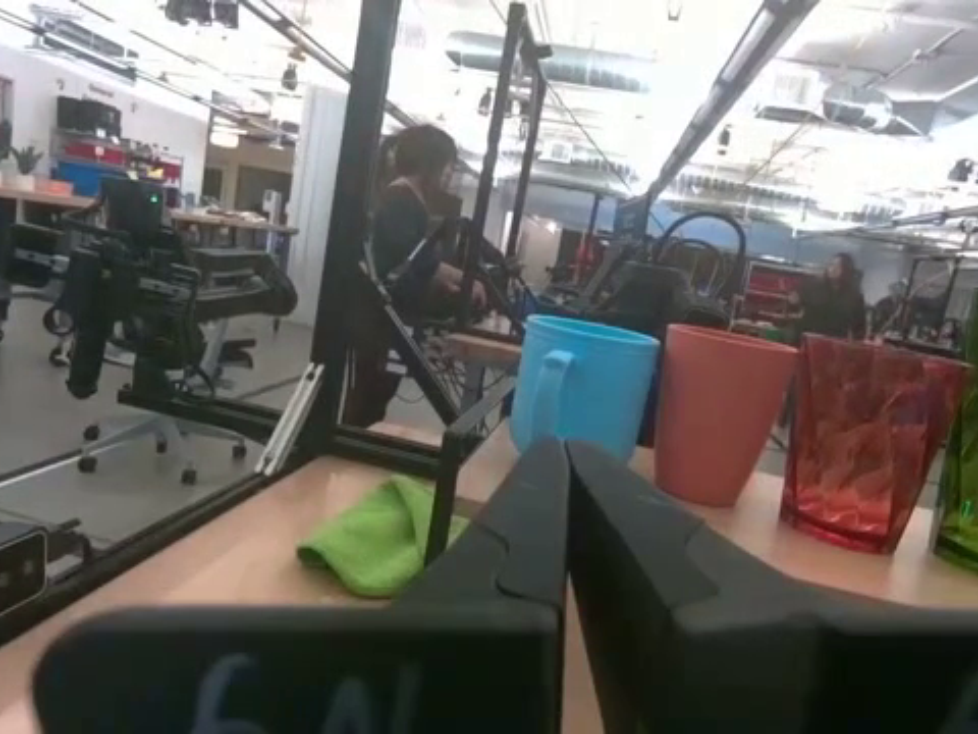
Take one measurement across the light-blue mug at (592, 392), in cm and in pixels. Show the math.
True size ≈ 7.9 cm
Edges: (518, 380), (645, 402)
Apparent size = sqrt((645 - 518)^2 + (402 - 380)^2) = 129 px
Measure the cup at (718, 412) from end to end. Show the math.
True size ≈ 10.7 cm
Edges: (701, 501), (734, 336)
Apparent size = sqrt((734 - 701)^2 + (501 - 336)^2) = 168 px
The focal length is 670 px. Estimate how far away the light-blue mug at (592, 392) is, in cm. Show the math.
Distance = focal length * true size / apparent size = 670 * 7.9 / 129 = 41.0 cm
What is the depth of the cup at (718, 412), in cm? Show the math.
Distance = focal length * true size / apparent size = 670 * 10.7 / 168 = 42.7 cm
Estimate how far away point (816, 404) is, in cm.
39.0
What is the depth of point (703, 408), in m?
0.403
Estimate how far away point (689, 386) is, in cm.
40.5
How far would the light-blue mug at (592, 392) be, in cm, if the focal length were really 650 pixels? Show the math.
Distance = focal length * true size / apparent size = 650 * 7.9 / 129 = 39.8 cm
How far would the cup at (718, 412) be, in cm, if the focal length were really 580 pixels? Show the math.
Distance = focal length * true size / apparent size = 580 * 10.7 / 168 = 36.9 cm
